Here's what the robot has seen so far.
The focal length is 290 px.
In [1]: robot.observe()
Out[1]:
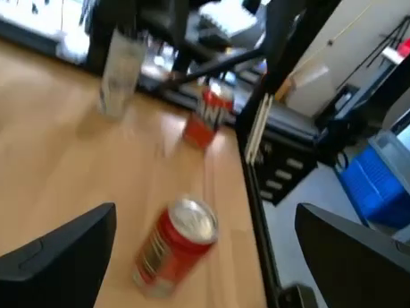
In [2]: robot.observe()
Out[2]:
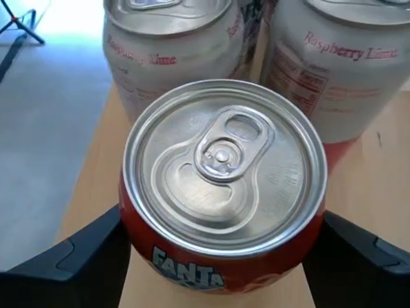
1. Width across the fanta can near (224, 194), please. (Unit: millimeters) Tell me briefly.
I'd estimate 52 millimetres.
